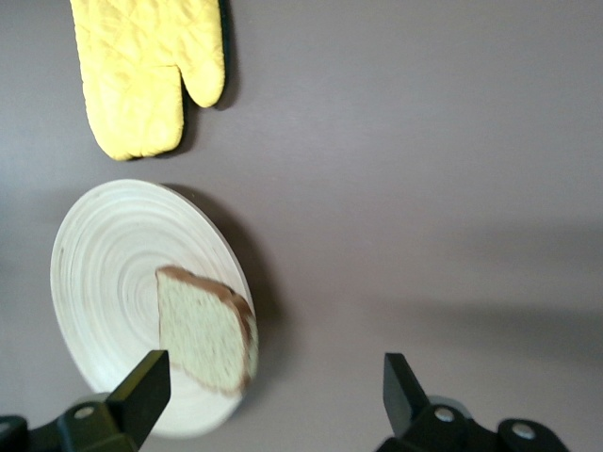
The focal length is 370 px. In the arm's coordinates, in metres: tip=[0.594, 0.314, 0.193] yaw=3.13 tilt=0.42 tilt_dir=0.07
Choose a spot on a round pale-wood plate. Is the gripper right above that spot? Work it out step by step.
Round pale-wood plate: at (128, 228)
Going straight down, the gripper lands at: (372, 264)
Gap right in the picture: about -0.267 m
Gap up in the picture: about 0.025 m
Picture right, in the arm's axes = (cos(yaw), sin(yaw)) = (cos(3.13), sin(3.13)) = (-1.000, 0.012)
Picture up, in the arm's axes = (-sin(yaw), cos(yaw)) = (-0.012, -1.000)
Move = gap right * picture right + gap up * picture up = -0.267 * (-1.000, 0.012) + 0.025 * (-0.012, -1.000) = (0.267, -0.028) m
Target = tip + move = (0.594, 0.314) + (0.267, -0.028) = (0.861, 0.286) m
Distance to move = sqrt(0.267^2 + (-0.028)^2) = 0.268 m
Lined up (within 0.02 m)? 0.268 >= 0.02, so no
